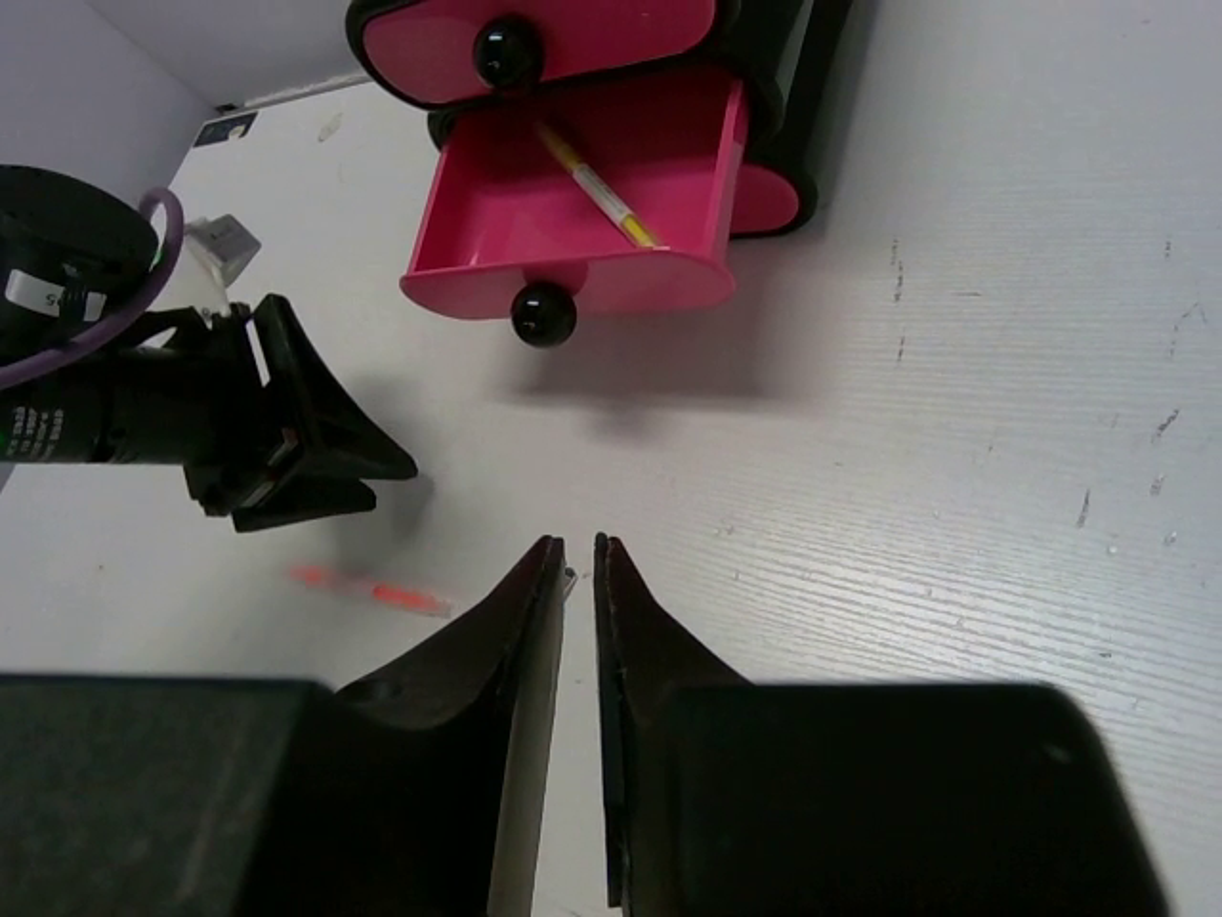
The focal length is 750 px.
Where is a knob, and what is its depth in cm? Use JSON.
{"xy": [545, 310], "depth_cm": 33.9}
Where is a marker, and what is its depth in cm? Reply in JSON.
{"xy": [608, 201], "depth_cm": 36.4}
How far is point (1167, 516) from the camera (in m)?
0.270
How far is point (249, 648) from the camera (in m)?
0.476
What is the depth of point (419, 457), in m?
0.470
